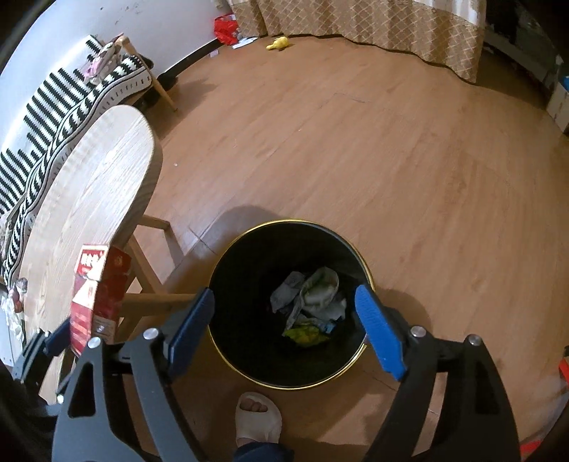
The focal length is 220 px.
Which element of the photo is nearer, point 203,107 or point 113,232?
point 113,232

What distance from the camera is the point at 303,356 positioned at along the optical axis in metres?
0.398

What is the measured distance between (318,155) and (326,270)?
1.305 ft

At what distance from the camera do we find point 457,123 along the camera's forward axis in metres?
0.599

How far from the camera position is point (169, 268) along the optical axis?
2.124 ft

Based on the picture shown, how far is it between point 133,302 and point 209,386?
0.374 meters

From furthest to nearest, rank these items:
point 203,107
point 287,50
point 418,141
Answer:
point 287,50, point 203,107, point 418,141

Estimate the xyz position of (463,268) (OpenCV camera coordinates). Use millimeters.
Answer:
(478, 97, 436)

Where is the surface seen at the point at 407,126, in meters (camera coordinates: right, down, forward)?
(0.447, -0.392, 0.643)

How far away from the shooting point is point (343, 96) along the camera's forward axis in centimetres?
77.0

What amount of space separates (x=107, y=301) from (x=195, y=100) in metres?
1.326

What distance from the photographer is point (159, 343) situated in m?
0.068

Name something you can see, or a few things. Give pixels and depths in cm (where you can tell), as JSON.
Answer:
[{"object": "pack", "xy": [95, 295]}, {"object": "bin", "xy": [220, 341], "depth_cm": 28.4}]

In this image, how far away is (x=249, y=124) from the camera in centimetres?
81.5

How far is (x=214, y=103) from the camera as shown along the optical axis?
3.167ft

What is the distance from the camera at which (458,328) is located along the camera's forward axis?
38.6cm

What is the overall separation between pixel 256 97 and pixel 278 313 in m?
0.937

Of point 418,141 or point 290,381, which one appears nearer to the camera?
point 290,381
